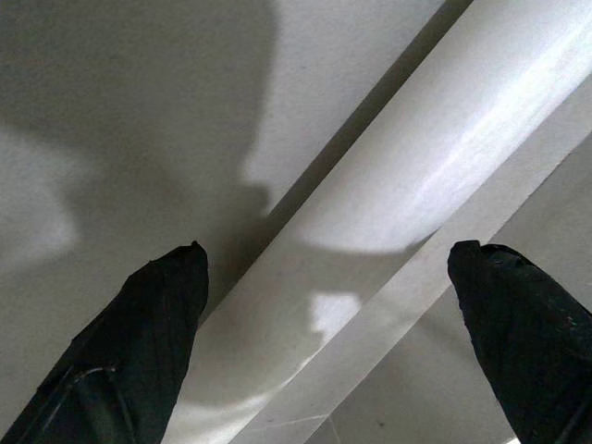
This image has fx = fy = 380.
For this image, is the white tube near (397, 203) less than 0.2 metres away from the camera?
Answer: yes
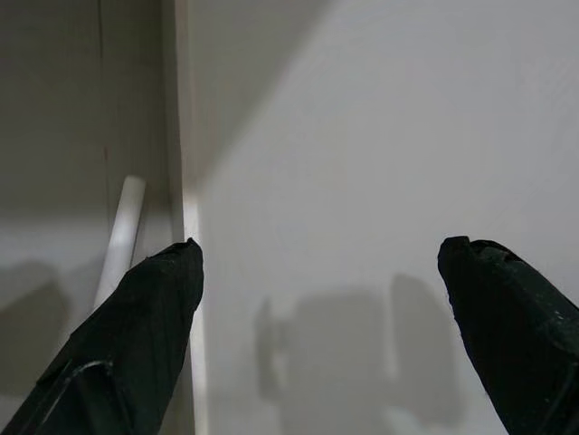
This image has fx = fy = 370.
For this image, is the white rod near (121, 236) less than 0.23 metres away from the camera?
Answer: no
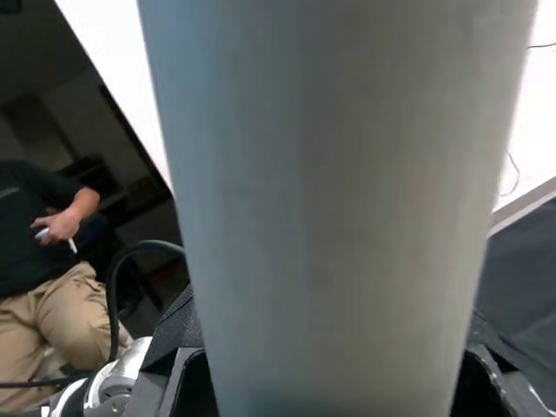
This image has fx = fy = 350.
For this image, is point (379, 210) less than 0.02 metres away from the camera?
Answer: no
